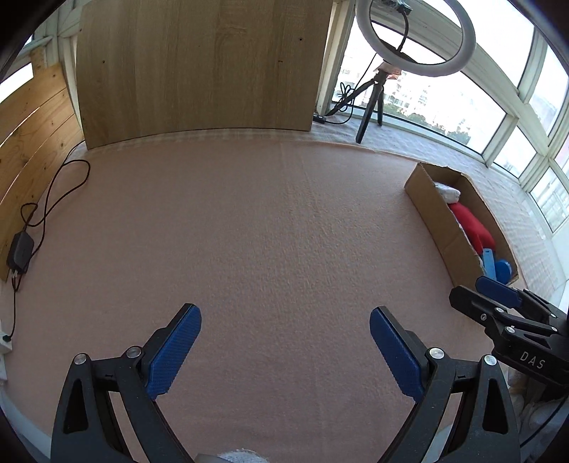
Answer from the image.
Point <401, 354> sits 6.8 cm from the camera.
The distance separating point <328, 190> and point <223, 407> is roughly 29.1 cm.
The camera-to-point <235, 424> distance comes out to 13.3 cm.
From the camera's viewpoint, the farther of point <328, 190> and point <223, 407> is point <328, 190>.
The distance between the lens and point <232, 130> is 34.4 cm.
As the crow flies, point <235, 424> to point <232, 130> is 41.3 cm.
